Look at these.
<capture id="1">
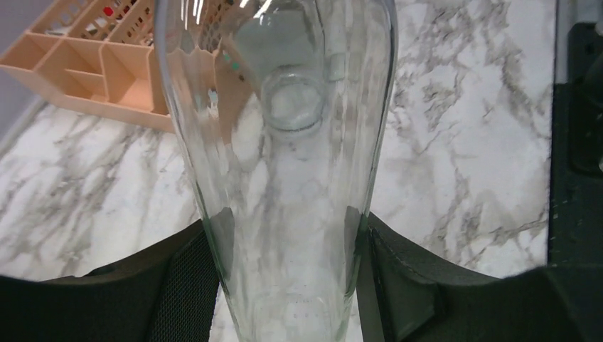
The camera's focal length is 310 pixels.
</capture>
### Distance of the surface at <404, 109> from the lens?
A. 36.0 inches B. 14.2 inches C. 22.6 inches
B. 14.2 inches

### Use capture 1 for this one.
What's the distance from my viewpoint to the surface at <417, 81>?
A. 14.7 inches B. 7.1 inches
A. 14.7 inches

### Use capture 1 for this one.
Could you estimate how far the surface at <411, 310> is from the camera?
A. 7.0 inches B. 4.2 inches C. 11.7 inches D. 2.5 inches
D. 2.5 inches

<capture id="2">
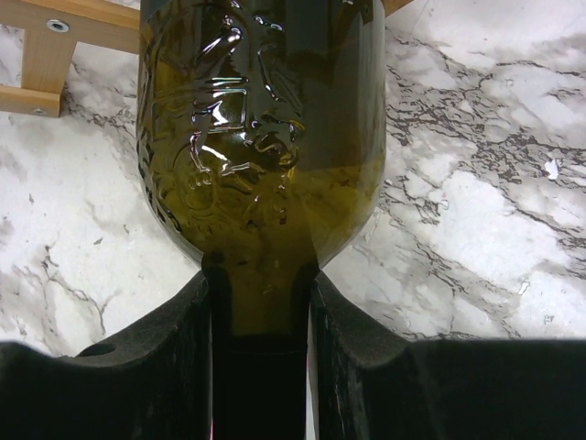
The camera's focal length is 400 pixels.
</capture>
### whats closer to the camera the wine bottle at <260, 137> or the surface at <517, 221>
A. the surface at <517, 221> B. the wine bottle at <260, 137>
B. the wine bottle at <260, 137>

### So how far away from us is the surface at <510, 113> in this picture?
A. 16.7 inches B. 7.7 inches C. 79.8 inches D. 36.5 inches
B. 7.7 inches

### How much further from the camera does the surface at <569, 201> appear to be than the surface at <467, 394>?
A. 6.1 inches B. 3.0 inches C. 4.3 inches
A. 6.1 inches

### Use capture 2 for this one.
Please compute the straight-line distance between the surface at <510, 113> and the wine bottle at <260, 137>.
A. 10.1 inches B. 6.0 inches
B. 6.0 inches

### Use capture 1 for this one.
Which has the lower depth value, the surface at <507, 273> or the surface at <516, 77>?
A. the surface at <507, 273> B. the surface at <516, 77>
A. the surface at <507, 273>

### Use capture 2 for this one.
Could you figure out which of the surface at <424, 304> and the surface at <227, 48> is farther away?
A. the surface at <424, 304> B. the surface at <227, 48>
A. the surface at <424, 304>

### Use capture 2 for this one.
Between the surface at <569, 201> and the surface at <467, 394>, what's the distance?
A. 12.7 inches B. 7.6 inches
B. 7.6 inches

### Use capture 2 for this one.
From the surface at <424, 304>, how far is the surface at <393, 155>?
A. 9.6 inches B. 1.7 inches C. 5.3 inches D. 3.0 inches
D. 3.0 inches

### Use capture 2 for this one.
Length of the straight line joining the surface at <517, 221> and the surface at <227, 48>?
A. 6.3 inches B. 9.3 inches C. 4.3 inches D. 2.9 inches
A. 6.3 inches

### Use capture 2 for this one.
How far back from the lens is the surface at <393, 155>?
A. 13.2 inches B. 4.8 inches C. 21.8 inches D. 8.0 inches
D. 8.0 inches

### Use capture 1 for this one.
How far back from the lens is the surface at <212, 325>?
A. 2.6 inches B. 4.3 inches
B. 4.3 inches

